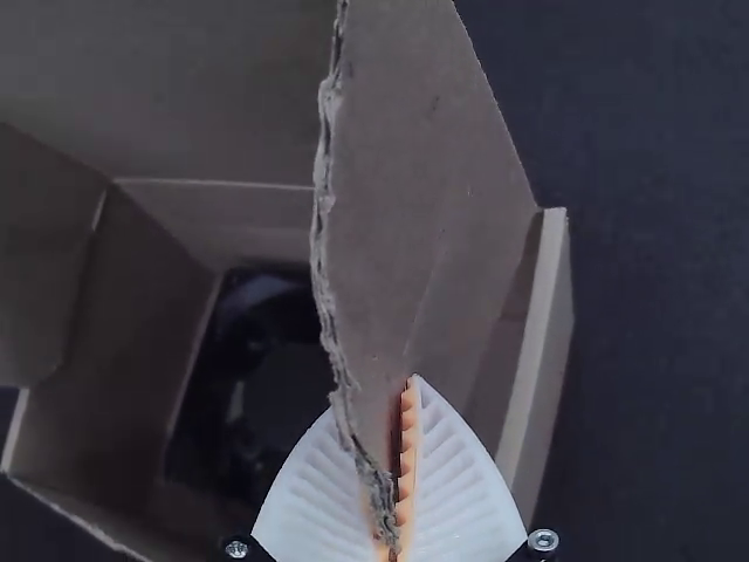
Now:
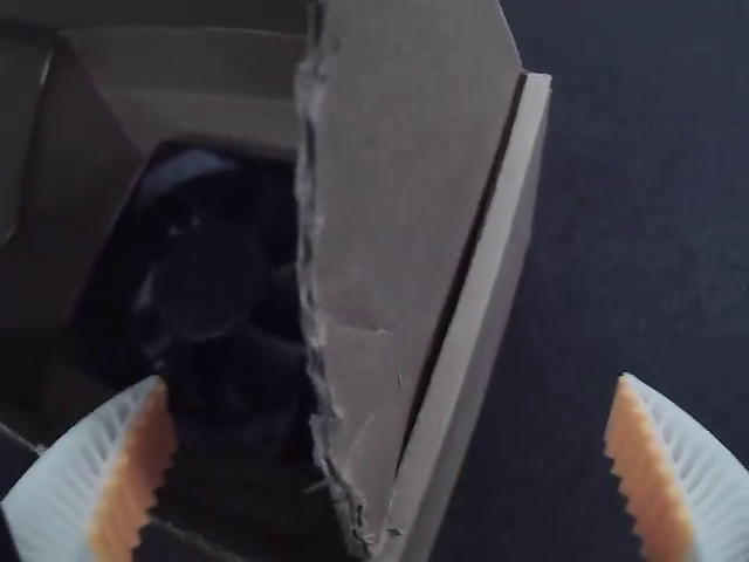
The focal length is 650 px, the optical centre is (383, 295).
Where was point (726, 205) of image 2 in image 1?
out of view
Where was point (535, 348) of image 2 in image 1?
[586, 454]
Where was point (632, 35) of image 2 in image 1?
[682, 121]
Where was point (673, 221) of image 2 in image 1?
[716, 323]
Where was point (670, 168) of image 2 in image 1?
[715, 267]
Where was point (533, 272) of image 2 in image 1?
[586, 383]
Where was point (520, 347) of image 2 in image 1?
[573, 453]
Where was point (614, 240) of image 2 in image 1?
[661, 347]
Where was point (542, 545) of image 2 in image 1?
out of view
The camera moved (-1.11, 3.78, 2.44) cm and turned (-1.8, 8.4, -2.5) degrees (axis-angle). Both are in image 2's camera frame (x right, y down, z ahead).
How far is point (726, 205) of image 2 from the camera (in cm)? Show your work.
In image 1: out of view, so can't triangulate
Estimated depth: about 22.6 cm
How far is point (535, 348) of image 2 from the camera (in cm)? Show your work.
In image 1: (586, 454)
Lens distortion: too large to triangulate
Estimated depth: about 21.4 cm
